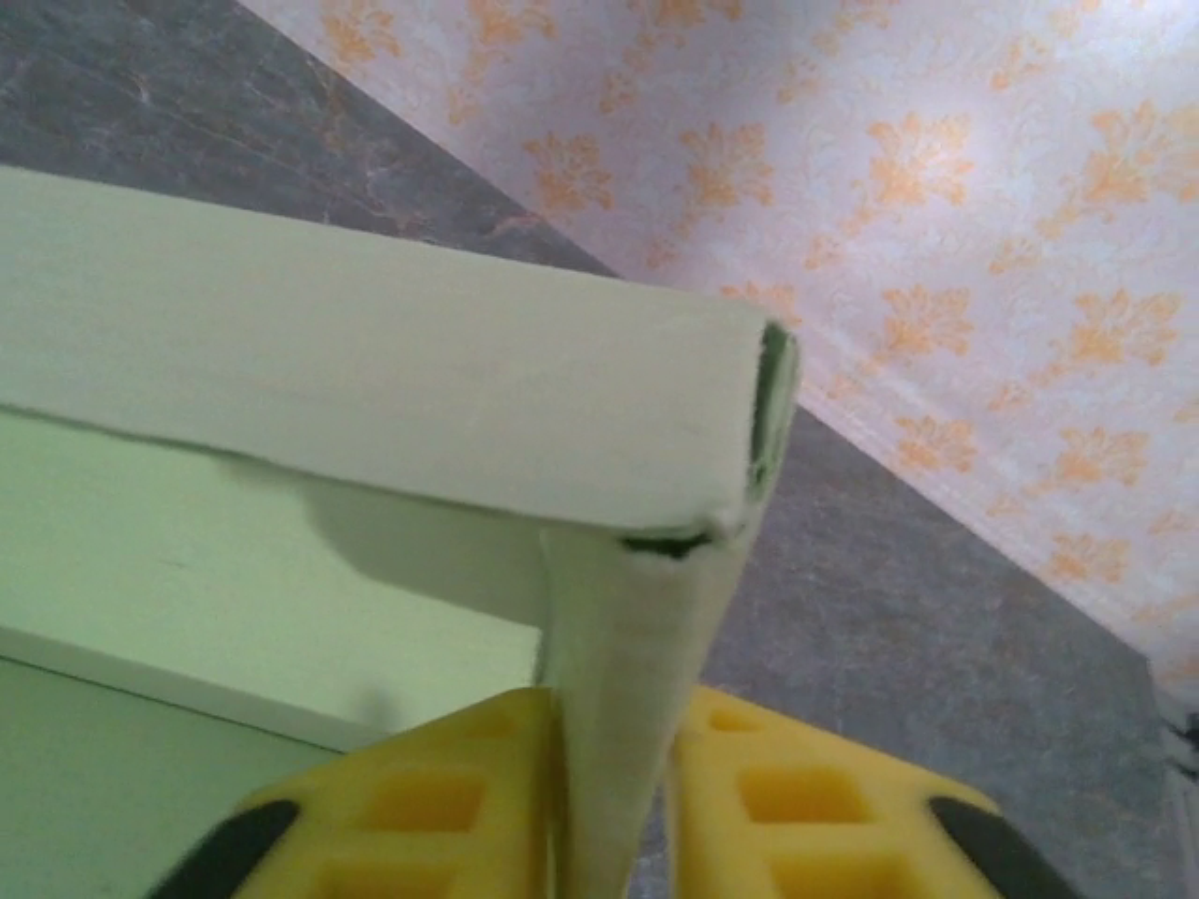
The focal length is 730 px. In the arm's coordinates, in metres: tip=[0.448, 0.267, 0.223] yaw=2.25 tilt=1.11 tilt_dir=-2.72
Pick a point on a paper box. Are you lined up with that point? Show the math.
Paper box: at (375, 394)
Where the gripper would land, going straight down: (334, 849)
Gap right in the picture ≈ -0.039 m, after correcting for the viewing angle (in raw pixels, the point is right of the landing spot)
Gap up in the picture ≈ 0.014 m
Picture right, in the arm's axes = (cos(yaw), sin(yaw)) = (cos(2.25), sin(2.25)) = (-0.628, 0.778)
Picture up, in the arm's axes = (-sin(yaw), cos(yaw)) = (-0.778, -0.628)
Move = gap right · picture right + gap up · picture up = -0.039 · (-0.628, 0.778) + 0.014 · (-0.778, -0.628) = (0.014, -0.039) m
New position = tip + move = (0.448, 0.267) + (0.014, -0.039) = (0.462, 0.228) m
Length of the move = √(0.014² + (-0.039)²) = 0.041 m
Lined up (within 0.02 m)? 0.041 ≥ 0.02, so no
